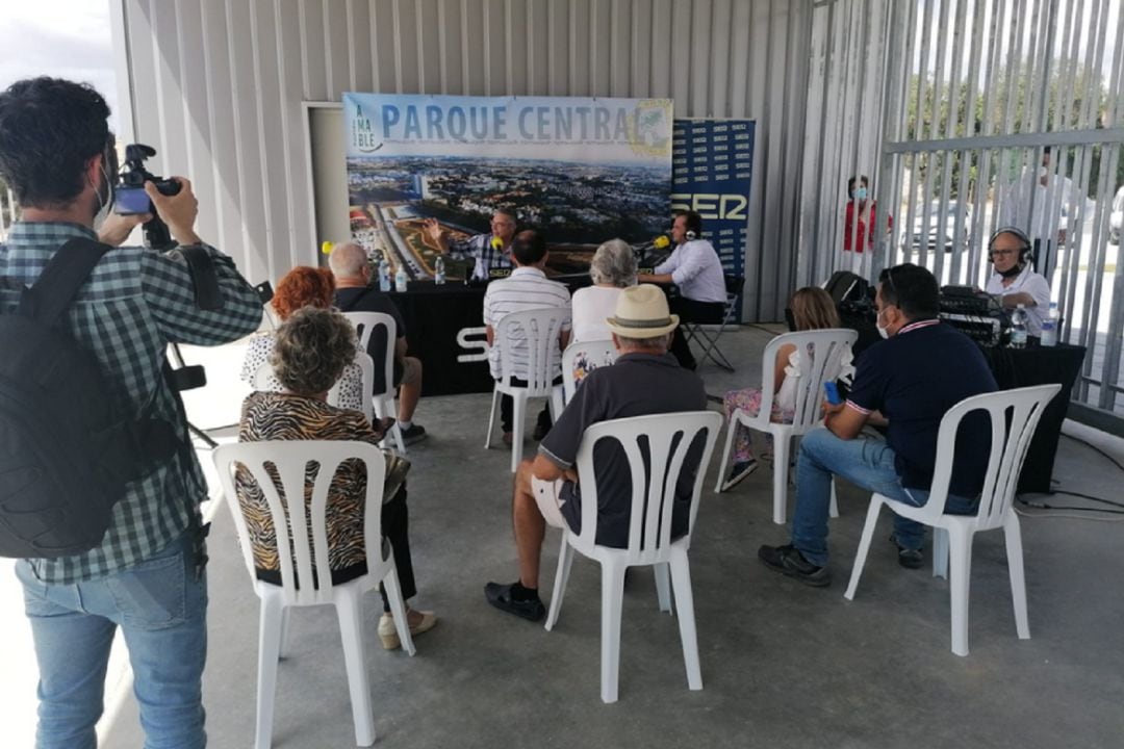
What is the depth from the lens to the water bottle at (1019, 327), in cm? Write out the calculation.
Edges: (1019, 308), (1018, 347)
Real span parallel to the image plane ≈ 19.5 cm
Apparent span = √((1019 - 1018)² + (347 - 308)²) = 39 px
Focal length ≈ 820 px
Depth = focal length × real span / apparent span = 820 × 19.5 / 39 = 410.0 cm
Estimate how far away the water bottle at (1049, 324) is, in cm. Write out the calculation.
Edges: (1052, 302), (1048, 346)
Real span parallel to the image plane ≈ 22.1 cm
Apparent span = √((1052 - 1048)² + (346 - 302)²) = 44 px
Depth = focal length × real span / apparent span = 820 × 22.1 / 44 = 411.9 cm
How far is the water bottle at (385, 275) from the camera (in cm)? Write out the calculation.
Edges: (384, 258), (388, 292)
Real span parallel to the image plane ≈ 23.8 cm
Apparent span = √((388 - 384)² + (292 - 258)²) = 34 px
Depth = focal length × real span / apparent span = 820 × 23.8 / 34 = 574.0 cm
